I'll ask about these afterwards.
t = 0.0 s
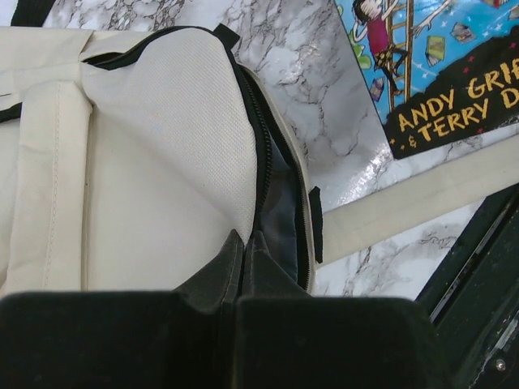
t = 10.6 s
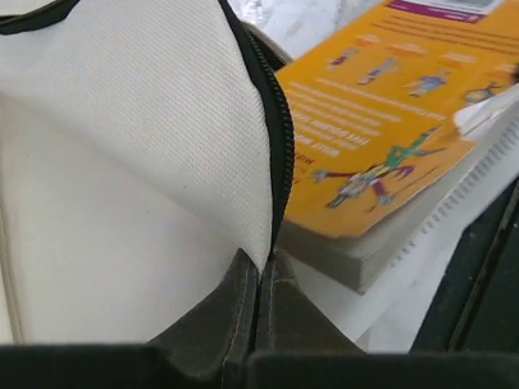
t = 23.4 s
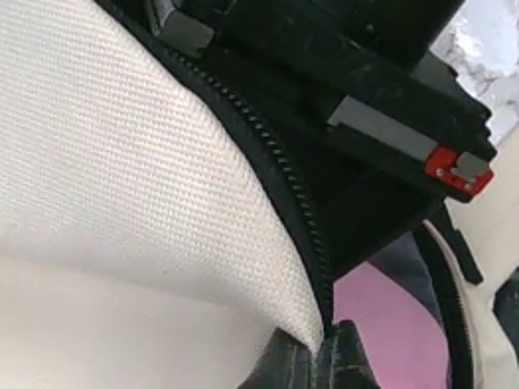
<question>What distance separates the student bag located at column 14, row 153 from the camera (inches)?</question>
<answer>Around 6.2 in</answer>
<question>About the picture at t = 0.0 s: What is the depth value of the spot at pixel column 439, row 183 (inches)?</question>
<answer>Around 13.0 in</answer>
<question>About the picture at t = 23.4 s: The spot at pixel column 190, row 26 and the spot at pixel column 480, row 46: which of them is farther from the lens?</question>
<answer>The spot at pixel column 480, row 46</answer>
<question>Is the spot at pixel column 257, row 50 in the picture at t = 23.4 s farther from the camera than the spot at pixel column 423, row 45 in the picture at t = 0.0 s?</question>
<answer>Nope</answer>
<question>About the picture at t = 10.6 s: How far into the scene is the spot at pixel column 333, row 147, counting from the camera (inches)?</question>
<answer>Around 8.3 in</answer>
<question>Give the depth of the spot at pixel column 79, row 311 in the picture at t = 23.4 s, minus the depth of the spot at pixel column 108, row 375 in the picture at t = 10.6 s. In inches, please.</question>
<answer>6.2 in</answer>
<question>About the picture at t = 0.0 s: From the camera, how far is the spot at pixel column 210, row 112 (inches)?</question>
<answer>Around 5.6 in</answer>
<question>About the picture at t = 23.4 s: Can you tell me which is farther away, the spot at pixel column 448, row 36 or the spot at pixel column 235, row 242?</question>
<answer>The spot at pixel column 448, row 36</answer>
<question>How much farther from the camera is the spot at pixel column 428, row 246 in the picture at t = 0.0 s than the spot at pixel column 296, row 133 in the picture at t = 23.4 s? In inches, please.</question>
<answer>5.9 in</answer>
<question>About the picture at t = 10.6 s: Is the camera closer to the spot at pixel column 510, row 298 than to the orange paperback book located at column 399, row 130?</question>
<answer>Nope</answer>
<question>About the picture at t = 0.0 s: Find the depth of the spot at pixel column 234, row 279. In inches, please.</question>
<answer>Around 3.5 in</answer>
